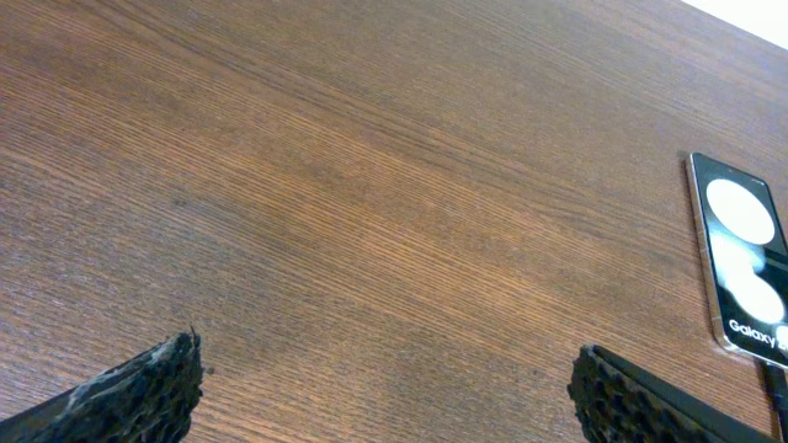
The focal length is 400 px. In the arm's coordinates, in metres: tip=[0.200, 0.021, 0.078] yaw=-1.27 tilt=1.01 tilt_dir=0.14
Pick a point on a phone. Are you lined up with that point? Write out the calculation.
Phone: at (736, 223)
Where the gripper would land if it went straight down: (339, 406)
Error right in the image ≈ 0.285 m
Error up in the image ≈ 0.132 m
Image right, in the arm's axes = (cos(yaw), sin(yaw)) = (cos(-1.27), sin(-1.27)) = (0.296, -0.955)
Image up, in the arm's axes = (-sin(yaw), cos(yaw)) = (0.955, 0.296)
Move = error right * image right + error up * image up = 0.285 * (0.296, -0.955) + 0.132 * (0.955, 0.296) = (0.210, -0.233) m
New position = tip + move = (0.200, 0.021) + (0.210, -0.233) = (0.410, -0.212) m
Distance to move = sqrt(0.210^2 + (-0.233)^2) = 0.314 m
Lined up (within 0.02 m)? 0.314 >= 0.02, so no
